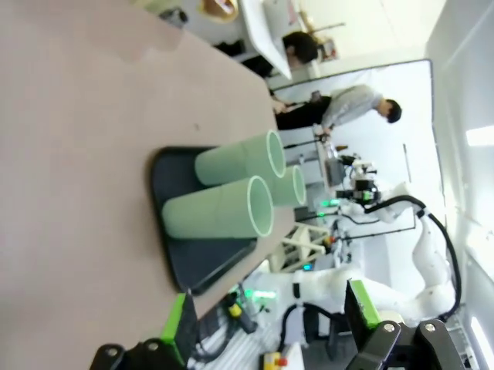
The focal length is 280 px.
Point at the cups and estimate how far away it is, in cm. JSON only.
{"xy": [220, 209], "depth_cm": 37.9}
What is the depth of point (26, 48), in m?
0.232
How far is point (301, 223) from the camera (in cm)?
230.6
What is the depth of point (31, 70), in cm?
24.2
